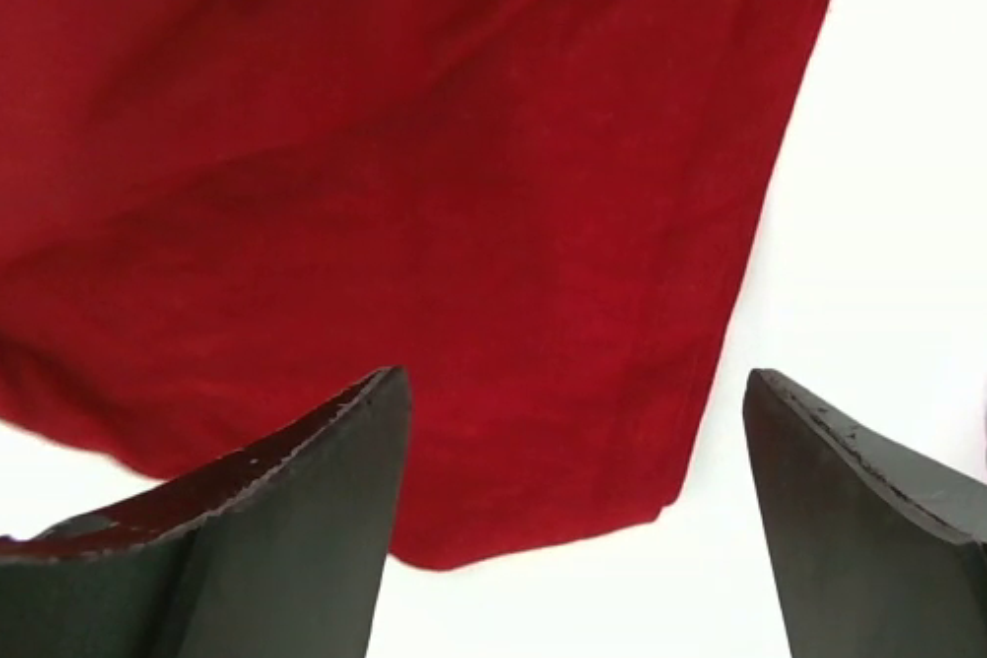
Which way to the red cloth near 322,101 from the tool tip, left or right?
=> Left.
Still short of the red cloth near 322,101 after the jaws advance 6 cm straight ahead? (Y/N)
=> Y.
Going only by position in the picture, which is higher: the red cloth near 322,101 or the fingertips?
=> The red cloth near 322,101.
